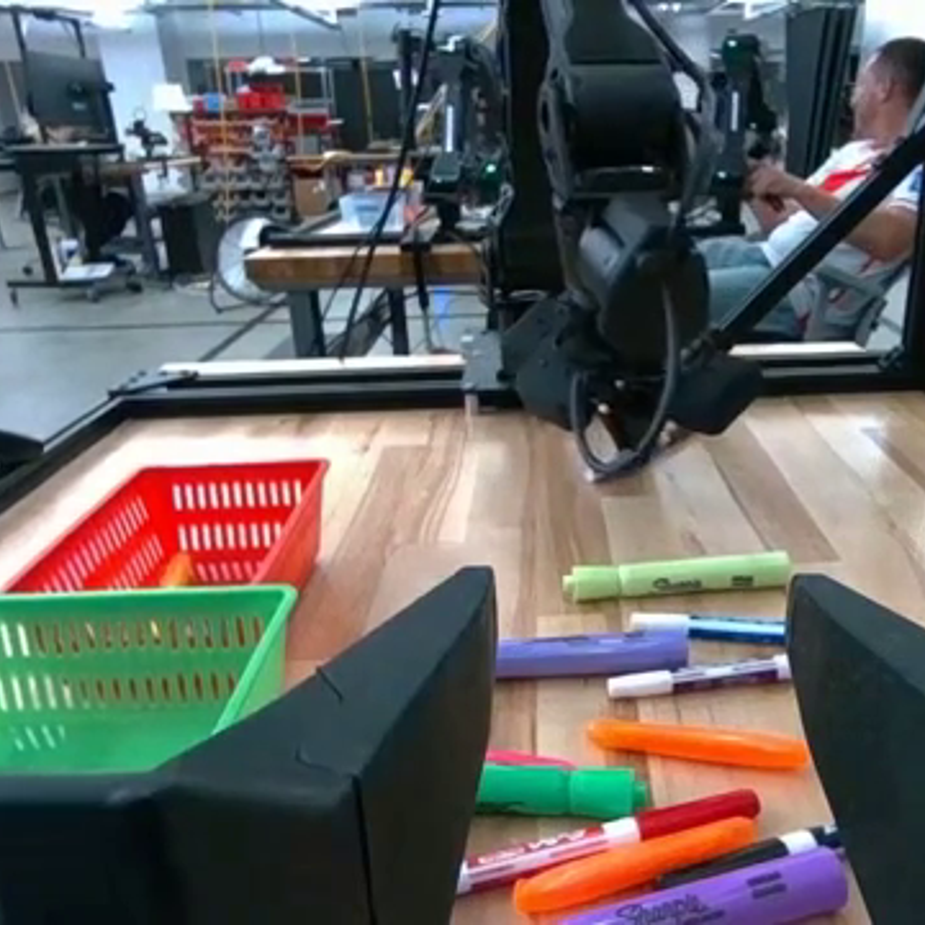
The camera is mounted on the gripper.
| fingers to the green basket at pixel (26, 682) forward along the gripper's axis | 8.1 inches |
| the marker at pixel (494, 869) ahead of fingertips along the approach axis | 4.8 inches |
| shift to point the gripper at the green basket | left 9.9 inches / down 6.0 inches |
| the marker at pixel (494, 869) offset from gripper (L/R) | left 1.6 inches |
